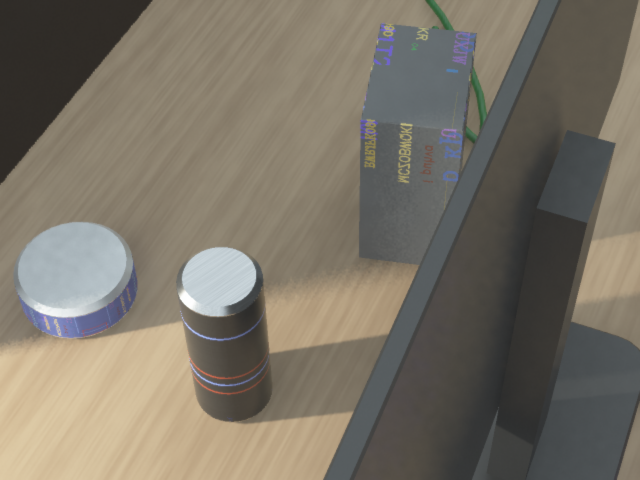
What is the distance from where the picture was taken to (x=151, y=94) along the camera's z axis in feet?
3.422

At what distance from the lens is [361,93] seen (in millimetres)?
1040

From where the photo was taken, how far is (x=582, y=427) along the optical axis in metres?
0.831

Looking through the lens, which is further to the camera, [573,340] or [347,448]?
[573,340]

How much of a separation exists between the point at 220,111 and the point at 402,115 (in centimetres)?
25.3

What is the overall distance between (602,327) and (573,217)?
31.6 cm

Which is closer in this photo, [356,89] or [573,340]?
[573,340]

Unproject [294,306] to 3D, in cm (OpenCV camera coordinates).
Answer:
(-1.9, 4.8, 90.7)

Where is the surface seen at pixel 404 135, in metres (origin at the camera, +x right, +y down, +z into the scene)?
(0.056, -0.069, 0.821)

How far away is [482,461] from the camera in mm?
816

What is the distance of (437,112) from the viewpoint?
32.24 inches

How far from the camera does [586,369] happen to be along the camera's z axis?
2.817 ft

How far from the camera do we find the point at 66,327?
2.878 feet

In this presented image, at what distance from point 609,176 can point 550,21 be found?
1.773ft

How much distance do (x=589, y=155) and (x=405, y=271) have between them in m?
0.321

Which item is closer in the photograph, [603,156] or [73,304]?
[603,156]

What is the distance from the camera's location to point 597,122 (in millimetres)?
846

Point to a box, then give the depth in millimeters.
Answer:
(412, 137), 821 millimeters
